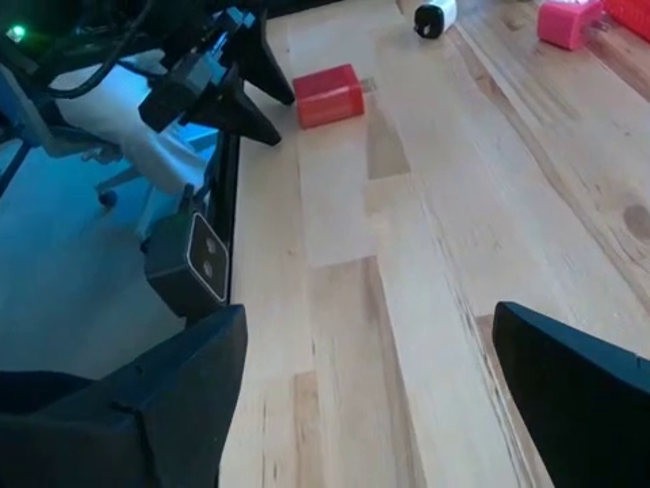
Operator: What's the distance from my viewpoint to the red block at pixel x=331, y=102 (mm)? Format: JSON
Robot: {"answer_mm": 368}
Operator: What's the red block at pixel x=331, y=102's width (mm)? Format: JSON
Robot: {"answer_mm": 54}
